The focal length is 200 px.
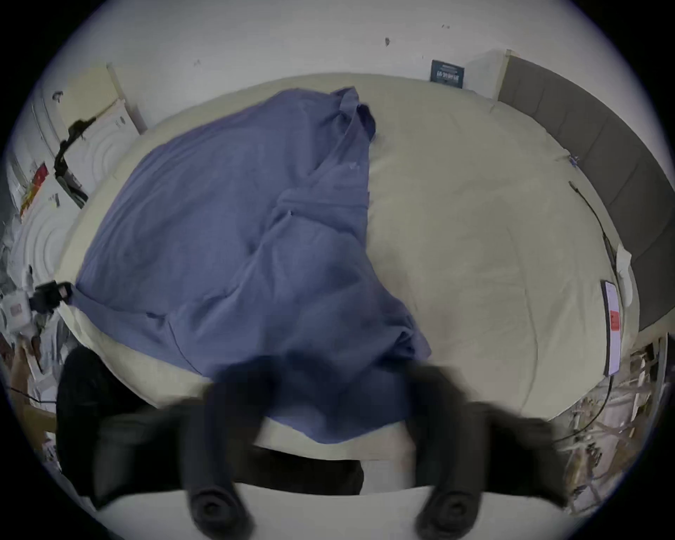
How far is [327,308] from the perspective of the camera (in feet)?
0.569

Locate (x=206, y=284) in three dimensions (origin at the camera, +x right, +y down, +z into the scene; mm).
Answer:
(-133, 14, 174)

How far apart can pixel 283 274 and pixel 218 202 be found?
12.4cm

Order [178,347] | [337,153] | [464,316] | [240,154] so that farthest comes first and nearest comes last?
[240,154], [337,153], [178,347], [464,316]

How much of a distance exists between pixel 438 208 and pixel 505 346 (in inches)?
5.72

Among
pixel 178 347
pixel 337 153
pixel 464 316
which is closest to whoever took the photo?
pixel 464 316

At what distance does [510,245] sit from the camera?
0.160 metres

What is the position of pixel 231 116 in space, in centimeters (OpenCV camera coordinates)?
(-25.6, -37.1, 34.1)

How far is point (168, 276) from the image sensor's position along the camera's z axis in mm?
165

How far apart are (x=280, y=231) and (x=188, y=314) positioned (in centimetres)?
13.9

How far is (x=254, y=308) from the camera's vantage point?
0.184 m

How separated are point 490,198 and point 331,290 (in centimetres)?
22.0

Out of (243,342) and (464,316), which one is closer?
(464,316)

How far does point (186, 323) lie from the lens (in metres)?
0.171

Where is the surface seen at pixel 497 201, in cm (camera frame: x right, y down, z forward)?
(19.7, -8.6, 18.6)

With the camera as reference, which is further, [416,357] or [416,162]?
[416,162]

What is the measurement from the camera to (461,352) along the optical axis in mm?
123

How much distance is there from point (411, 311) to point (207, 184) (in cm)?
28.5

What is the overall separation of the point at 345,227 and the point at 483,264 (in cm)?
14.4

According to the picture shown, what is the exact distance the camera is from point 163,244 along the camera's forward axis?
20.6 cm

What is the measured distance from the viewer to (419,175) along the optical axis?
8.03 inches

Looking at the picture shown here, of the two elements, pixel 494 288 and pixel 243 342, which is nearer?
pixel 494 288

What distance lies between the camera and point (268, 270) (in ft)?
0.647
